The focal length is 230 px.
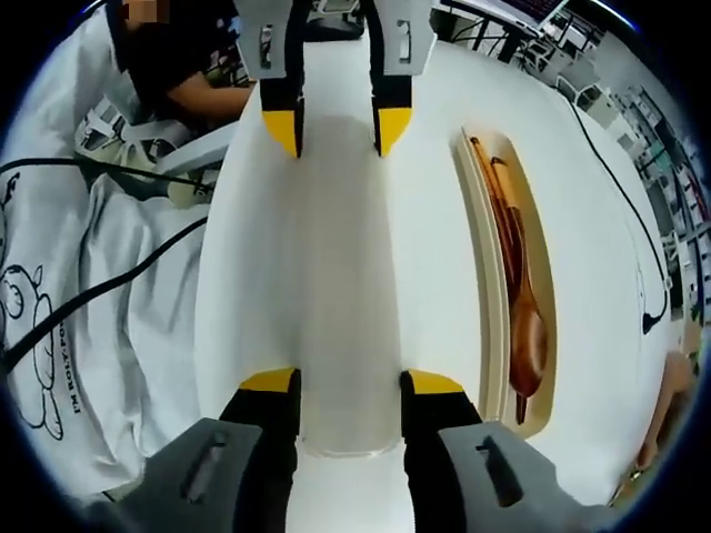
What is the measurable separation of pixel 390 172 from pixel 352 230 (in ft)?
0.178

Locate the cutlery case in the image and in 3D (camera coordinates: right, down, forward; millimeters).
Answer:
(480,277), at (85, 7, 140)

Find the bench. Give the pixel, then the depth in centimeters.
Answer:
[333,277], 13.6 centimeters

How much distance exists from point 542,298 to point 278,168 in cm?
21.0

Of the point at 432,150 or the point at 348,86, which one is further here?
the point at 348,86

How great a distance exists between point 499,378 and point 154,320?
0.751ft

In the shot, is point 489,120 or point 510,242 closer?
point 510,242

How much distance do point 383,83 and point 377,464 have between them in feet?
0.723

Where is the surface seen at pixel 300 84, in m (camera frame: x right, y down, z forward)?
(-0.030, -0.106, 0.104)

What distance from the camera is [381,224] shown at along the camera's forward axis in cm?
14.7

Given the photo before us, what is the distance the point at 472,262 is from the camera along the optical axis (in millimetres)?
143

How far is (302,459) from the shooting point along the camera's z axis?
10.4cm

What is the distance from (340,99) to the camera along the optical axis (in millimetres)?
180

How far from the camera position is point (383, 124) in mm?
123

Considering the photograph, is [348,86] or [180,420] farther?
[348,86]

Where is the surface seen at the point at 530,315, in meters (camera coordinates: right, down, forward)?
(0.113, 0.032, 0.115)

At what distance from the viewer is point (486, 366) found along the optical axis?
0.408ft

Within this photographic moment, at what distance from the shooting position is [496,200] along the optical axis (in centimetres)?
14.5

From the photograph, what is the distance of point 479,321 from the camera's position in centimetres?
13.2
